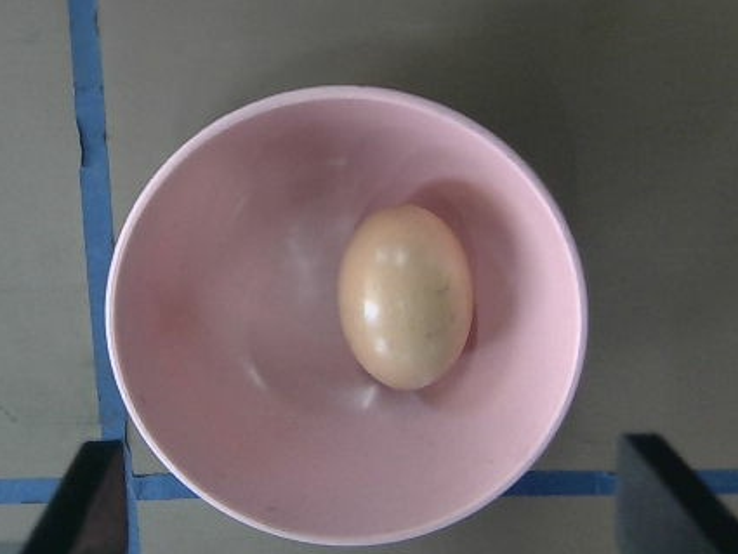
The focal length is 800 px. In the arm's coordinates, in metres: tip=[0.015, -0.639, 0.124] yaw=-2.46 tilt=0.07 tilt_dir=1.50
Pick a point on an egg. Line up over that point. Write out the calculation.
Egg: pixel (405, 278)
Where the gripper would land: (357, 307)
Error right in the picture ≈ 0.014 m
Error up in the picture ≈ 0.011 m
Picture right, in the arm's axes = (cos(yaw), sin(yaw)) = (cos(-2.46), sin(-2.46)) = (-0.777, -0.630)
Picture up, in the arm's axes = (-sin(yaw), cos(yaw)) = (0.630, -0.777)
Move = error right × picture right + error up × picture up = 0.014 × (-0.777, -0.630) + 0.011 × (0.630, -0.777) = (-0.004, -0.017) m
Goal = tip + move = (0.015, -0.639) + (-0.004, -0.017) = (0.011, -0.656) m
Length of the move = √((-0.004)² + (-0.017)²) = 0.017 m
Lined up to begin with (within 0.02 m)? 0.017 < 0.02, so yes
